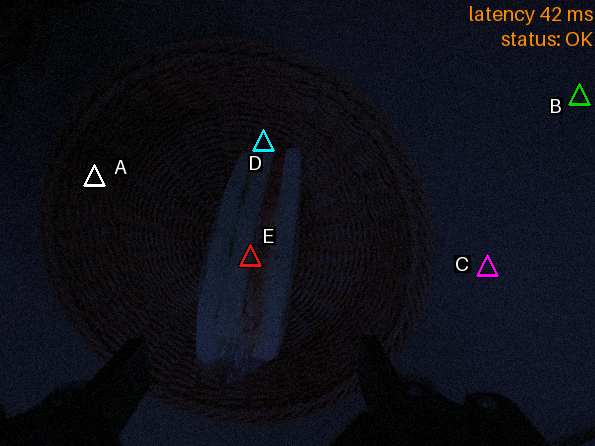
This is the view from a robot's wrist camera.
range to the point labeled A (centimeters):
27.8
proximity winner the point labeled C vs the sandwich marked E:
sandwich marked E
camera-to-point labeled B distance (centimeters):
25.9
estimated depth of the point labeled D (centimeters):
27.8
